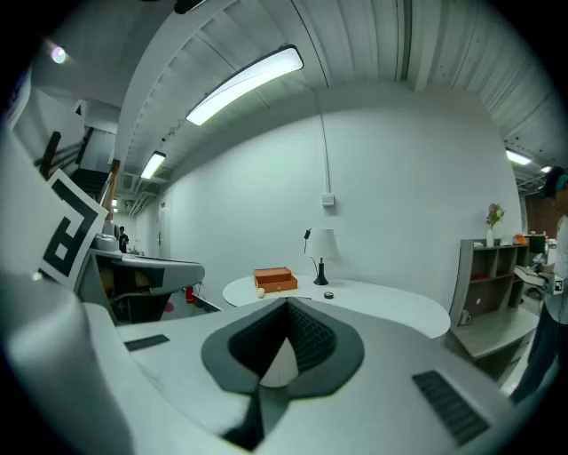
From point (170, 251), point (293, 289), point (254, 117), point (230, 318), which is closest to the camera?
point (230, 318)

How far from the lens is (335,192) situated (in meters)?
0.911

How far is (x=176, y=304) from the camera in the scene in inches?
75.06

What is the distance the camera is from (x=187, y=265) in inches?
5.47

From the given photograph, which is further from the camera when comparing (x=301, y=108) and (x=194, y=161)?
(x=194, y=161)

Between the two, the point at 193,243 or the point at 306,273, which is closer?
the point at 306,273

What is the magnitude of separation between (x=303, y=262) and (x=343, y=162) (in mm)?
813

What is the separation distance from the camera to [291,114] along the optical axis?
1056 mm

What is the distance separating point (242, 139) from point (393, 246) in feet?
5.780

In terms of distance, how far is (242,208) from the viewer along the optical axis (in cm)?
133.6

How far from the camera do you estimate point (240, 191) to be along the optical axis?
1350 mm

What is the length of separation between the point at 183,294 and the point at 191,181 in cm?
228.6

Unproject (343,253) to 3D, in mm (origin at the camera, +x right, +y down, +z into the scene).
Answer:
(402, 175, 890)

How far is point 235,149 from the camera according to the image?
1.394 meters

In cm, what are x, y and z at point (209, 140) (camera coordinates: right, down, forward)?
(-116.3, -135.2, 168.8)

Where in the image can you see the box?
(275, 279)

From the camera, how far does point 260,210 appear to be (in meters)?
1.226

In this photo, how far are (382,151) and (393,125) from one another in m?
0.253

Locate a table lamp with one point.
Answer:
(320, 252)
